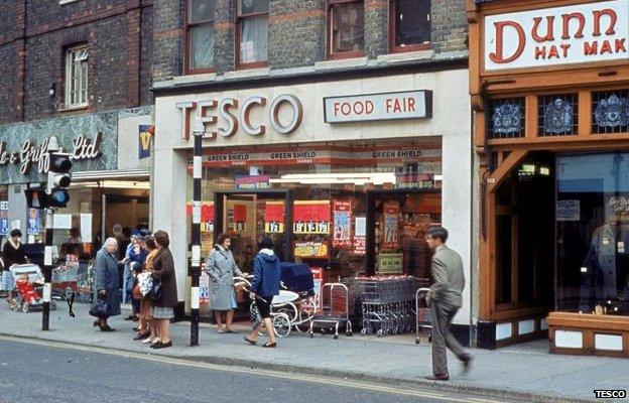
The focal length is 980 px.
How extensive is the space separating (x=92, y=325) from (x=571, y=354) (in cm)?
882

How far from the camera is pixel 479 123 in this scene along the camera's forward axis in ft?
48.9

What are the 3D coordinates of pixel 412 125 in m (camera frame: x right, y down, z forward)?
(1.59, -1.23, 15.91)

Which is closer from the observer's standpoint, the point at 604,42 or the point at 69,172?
the point at 604,42

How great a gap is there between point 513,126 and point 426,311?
3.60 metres

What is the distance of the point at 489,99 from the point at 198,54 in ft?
21.8

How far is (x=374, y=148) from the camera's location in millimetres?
17094

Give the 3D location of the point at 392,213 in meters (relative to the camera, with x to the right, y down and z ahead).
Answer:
(1.37, 0.20, 17.27)

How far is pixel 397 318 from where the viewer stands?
16.7 m

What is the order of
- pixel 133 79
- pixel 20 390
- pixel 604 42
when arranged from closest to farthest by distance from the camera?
pixel 20 390 → pixel 604 42 → pixel 133 79

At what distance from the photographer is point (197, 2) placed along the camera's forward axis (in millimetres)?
19172

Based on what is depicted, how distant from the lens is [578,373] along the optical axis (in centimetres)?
1238

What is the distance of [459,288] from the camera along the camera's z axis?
1185 cm

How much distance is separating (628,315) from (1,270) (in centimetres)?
1526

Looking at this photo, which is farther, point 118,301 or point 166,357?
point 118,301

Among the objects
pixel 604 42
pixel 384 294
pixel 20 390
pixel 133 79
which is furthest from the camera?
pixel 133 79

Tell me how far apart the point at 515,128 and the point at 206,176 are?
6699mm

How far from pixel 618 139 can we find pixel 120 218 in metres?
12.6

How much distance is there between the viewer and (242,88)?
18.0m

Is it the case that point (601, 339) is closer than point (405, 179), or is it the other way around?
point (601, 339)

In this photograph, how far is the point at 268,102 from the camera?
17.6 m

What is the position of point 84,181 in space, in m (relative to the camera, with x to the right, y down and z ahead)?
(-5.32, -0.45, 22.77)

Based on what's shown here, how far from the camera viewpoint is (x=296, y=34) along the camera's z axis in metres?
17.4
